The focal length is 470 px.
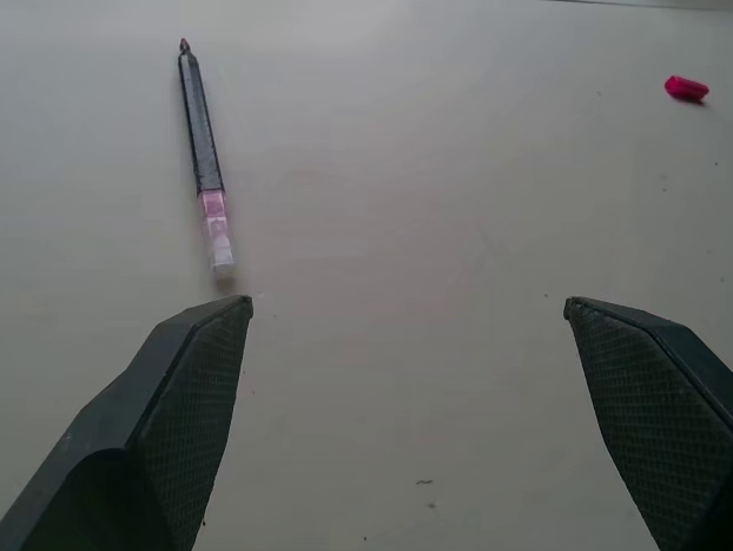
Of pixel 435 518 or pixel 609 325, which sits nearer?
pixel 609 325

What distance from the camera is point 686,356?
0.226ft

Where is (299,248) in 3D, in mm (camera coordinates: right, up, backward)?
(-27, 11, -190)

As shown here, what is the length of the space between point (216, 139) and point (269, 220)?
0.051m

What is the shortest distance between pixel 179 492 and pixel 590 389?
0.078 meters

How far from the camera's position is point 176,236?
0.591ft

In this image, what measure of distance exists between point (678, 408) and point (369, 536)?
0.098m

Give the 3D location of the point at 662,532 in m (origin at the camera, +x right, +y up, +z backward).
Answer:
(0.044, -0.039, -0.069)

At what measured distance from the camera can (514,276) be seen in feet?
0.681

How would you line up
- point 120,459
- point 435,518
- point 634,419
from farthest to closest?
point 435,518, point 634,419, point 120,459

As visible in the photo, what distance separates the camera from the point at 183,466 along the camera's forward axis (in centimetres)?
6.7

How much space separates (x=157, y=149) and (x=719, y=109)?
0.405 m

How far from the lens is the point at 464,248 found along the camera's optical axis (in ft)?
0.692

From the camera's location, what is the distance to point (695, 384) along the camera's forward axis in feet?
0.212

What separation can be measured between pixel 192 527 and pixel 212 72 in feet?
0.729

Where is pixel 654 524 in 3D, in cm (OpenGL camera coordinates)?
(4.5, -3.9, -7.1)

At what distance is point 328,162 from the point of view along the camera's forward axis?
221 mm

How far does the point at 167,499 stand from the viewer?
63 mm

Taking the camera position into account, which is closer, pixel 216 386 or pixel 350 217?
pixel 216 386

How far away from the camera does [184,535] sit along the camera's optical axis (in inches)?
2.67

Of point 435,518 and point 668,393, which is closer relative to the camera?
point 668,393

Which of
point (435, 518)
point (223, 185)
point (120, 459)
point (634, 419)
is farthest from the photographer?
point (223, 185)

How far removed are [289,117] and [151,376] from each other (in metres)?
0.189
